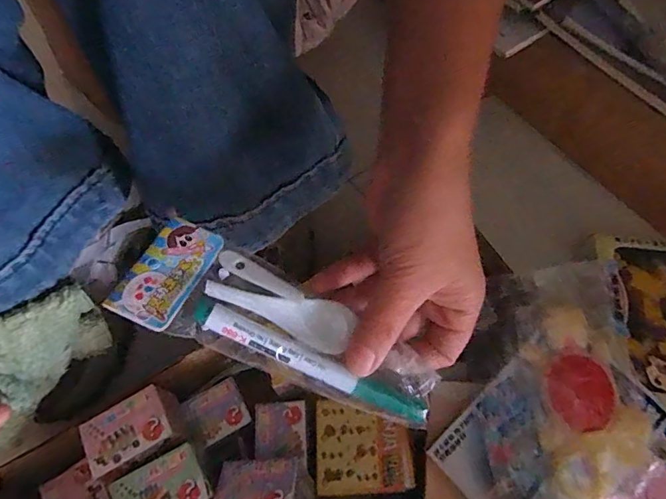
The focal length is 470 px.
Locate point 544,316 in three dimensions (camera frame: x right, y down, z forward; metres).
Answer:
(0.155, 0.049, 0.338)

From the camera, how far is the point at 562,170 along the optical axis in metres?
0.552

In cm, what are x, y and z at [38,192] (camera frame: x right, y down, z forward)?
(-18.8, -3.7, 30.9)

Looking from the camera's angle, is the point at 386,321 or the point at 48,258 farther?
the point at 48,258

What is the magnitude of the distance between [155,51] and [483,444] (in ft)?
1.042

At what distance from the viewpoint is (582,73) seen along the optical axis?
0.477 metres

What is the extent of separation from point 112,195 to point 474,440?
31.9 centimetres

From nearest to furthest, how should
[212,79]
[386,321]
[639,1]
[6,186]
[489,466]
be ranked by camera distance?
[386,321], [212,79], [6,186], [489,466], [639,1]

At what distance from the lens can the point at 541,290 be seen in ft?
1.139

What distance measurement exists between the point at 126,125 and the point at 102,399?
28.8 cm

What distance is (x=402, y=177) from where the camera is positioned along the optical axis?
0.221m

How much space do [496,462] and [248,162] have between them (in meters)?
0.262

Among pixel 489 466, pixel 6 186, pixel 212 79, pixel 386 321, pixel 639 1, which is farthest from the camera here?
pixel 639 1

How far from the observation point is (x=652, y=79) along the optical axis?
42.7cm

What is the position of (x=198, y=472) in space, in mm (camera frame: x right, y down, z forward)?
(-94, 157, 340)

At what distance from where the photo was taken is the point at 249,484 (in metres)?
0.340

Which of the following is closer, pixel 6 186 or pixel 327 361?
pixel 327 361

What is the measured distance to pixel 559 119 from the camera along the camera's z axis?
537 millimetres

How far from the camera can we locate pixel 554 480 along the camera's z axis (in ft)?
1.008

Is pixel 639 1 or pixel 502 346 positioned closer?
pixel 502 346

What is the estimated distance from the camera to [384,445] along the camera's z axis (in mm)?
367

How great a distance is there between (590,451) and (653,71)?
13.80 inches

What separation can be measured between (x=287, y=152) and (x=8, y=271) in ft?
0.597
